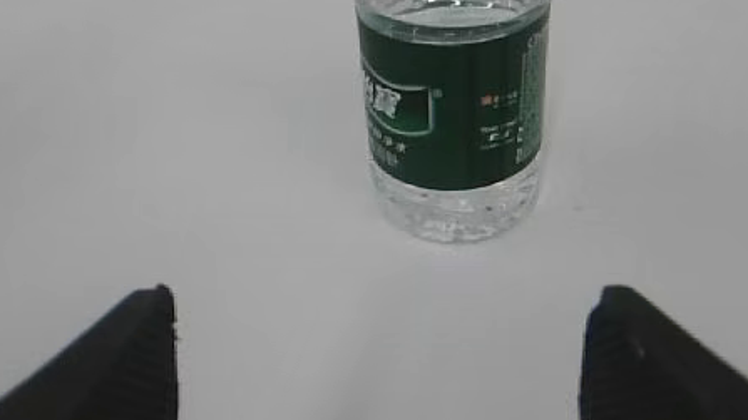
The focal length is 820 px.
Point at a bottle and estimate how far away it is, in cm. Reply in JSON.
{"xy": [432, 51], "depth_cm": 23.1}
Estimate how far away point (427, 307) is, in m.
0.254
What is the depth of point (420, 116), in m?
0.245
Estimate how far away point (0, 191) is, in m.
0.304
